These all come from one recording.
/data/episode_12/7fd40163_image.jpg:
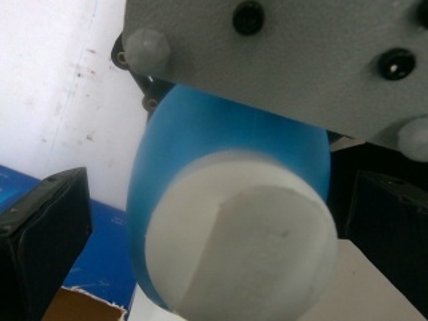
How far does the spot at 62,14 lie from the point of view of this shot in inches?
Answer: approximately 12.5 in
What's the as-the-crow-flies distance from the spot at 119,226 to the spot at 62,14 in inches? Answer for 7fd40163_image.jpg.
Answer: approximately 10.0 in
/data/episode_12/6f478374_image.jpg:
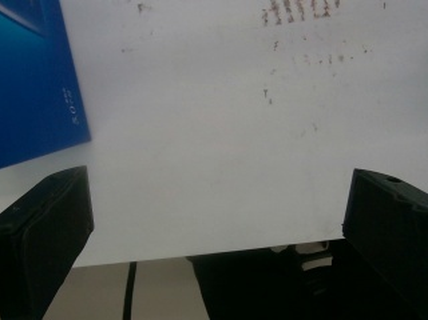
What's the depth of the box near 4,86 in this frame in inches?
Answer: approximately 6.5 in
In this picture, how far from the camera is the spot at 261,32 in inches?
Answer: approximately 10.9 in
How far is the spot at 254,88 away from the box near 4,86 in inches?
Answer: approximately 8.2 in
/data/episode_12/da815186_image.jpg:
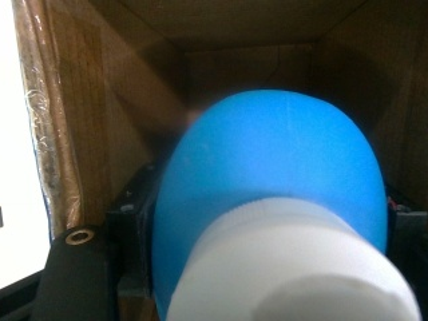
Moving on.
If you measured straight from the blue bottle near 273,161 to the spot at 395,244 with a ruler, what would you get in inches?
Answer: approximately 1.5 in
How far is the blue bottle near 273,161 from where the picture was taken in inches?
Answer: approximately 2.4 in
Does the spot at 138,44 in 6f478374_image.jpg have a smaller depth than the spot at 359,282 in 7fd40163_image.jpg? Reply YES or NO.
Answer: YES
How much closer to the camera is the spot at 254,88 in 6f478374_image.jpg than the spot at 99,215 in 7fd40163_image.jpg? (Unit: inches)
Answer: 1.9 in
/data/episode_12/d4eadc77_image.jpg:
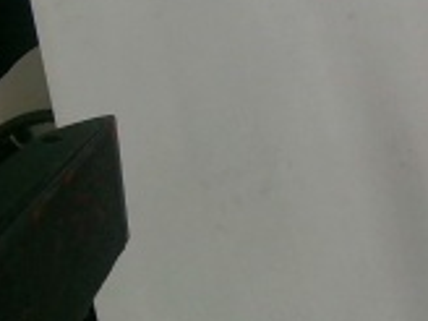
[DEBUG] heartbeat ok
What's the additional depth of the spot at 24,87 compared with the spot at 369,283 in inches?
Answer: approximately 27.1 in
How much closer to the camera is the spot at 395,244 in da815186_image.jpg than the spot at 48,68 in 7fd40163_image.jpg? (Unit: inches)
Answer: 10.3 in
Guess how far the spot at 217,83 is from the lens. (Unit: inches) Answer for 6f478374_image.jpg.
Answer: approximately 11.1 in
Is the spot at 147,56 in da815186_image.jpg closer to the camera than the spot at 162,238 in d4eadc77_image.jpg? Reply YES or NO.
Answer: YES
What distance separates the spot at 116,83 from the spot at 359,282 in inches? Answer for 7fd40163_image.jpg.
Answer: approximately 16.7 in
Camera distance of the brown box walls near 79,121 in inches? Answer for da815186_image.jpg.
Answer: approximately 2.7 in
